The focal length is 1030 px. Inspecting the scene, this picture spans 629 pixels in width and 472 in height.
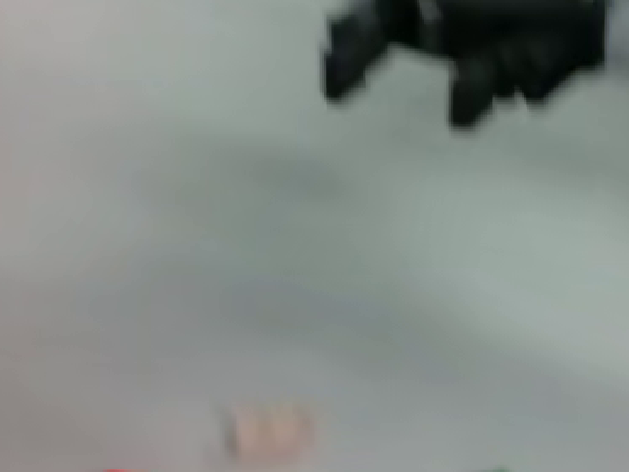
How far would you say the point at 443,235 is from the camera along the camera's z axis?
0.585m

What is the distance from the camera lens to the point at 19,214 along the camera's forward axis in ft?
1.696

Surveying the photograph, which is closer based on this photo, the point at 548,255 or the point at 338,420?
the point at 338,420

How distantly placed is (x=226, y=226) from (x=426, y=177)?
0.489 feet

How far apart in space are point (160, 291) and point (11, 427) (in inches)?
4.12

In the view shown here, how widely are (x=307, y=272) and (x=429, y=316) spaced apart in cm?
6.6

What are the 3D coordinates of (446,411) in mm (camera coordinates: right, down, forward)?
(59, 78, 464)

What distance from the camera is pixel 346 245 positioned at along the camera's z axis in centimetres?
55.5

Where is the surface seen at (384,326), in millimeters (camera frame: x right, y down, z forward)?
(34, 44, 505)

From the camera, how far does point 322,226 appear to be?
22.26 inches

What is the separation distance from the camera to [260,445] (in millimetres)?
416

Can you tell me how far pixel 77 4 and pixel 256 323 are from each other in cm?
34.7

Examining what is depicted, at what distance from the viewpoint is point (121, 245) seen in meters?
0.515

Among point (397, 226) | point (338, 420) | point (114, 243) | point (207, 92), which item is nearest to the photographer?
point (338, 420)

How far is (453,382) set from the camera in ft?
1.576

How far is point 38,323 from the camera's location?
1.500 ft

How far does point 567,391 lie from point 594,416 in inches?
0.70

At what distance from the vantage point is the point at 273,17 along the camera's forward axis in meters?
0.788

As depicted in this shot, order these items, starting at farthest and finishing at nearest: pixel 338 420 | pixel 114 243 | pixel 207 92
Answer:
pixel 207 92 > pixel 114 243 > pixel 338 420

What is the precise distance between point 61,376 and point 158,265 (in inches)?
3.49

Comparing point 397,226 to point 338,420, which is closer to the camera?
point 338,420

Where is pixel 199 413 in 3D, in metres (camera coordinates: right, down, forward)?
(-0.047, 0.073, 0.433)

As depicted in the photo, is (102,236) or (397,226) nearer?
(102,236)
